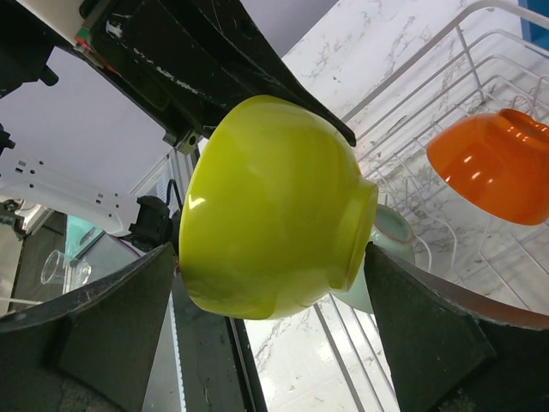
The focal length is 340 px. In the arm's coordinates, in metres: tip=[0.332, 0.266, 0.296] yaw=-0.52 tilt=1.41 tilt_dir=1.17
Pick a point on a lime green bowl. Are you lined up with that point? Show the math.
Lime green bowl: at (279, 210)
Where the gripper would land if lowered vertically: (268, 253)
Error right in the picture ≈ 0.021 m
Error up in the picture ≈ 0.005 m
Picture right, in the arm's axes = (cos(yaw), sin(yaw)) = (cos(-0.52), sin(-0.52)) = (0.868, -0.497)
Picture up, in the arm's axes = (-sin(yaw), cos(yaw)) = (0.497, 0.868)
Move = error right · picture right + error up · picture up = 0.021 · (0.868, -0.497) + 0.005 · (0.497, 0.868) = (0.021, -0.006) m
New position = tip + move = (0.332, 0.266) + (0.021, -0.006) = (0.353, 0.260) m
Distance to move = √(0.021² + (-0.006)²) = 0.022 m
Lined up (within 0.02 m)? 0.022 ≥ 0.02, so no
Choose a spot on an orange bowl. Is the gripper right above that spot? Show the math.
Orange bowl: at (491, 158)
Where the gripper would land if lowered vertically: (268, 253)
Error right in the picture ≈ 0.098 m
Error up in the picture ≈ 0.108 m
Picture right, in the arm's axes = (cos(yaw), sin(yaw)) = (cos(-0.52), sin(-0.52)) = (0.868, -0.497)
Picture up, in the arm's axes = (-sin(yaw), cos(yaw)) = (0.497, 0.868)
Move = error right · picture right + error up · picture up = 0.098 · (0.868, -0.497) + 0.108 · (0.497, 0.868) = (0.139, 0.045) m
New position = tip + move = (0.332, 0.266) + (0.139, 0.045) = (0.471, 0.311) m
Distance to move = √(0.139² + 0.045²) = 0.146 m
Lined up (within 0.02 m)? 0.146 ≥ 0.02, so no
